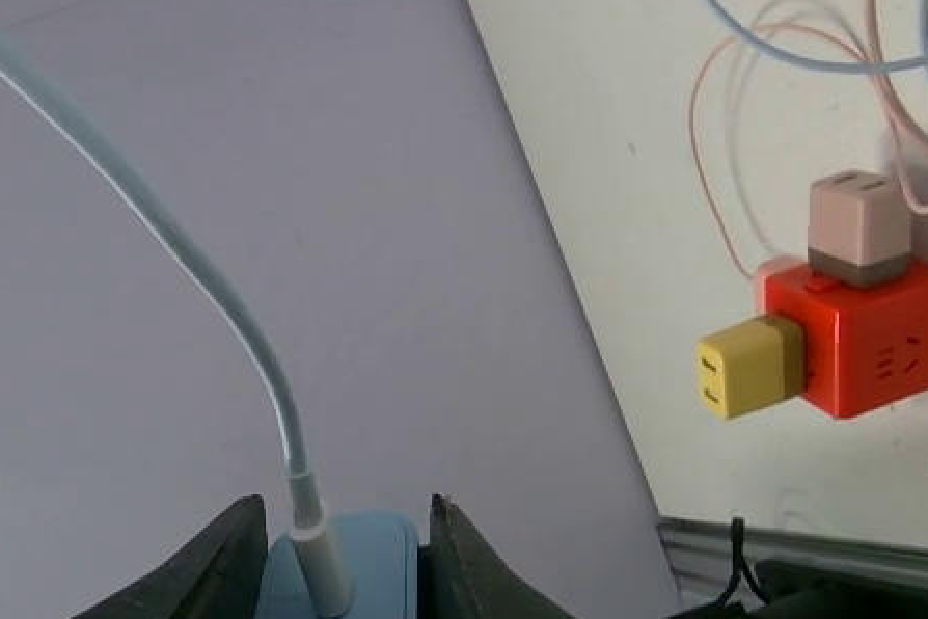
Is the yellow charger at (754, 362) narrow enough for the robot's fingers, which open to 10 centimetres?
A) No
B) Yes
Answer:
B
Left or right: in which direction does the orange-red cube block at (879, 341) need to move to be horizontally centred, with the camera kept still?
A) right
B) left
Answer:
B
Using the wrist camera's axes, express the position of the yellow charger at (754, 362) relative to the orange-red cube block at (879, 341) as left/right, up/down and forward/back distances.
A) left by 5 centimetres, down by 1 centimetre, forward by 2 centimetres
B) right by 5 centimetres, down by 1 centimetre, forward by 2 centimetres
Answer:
A
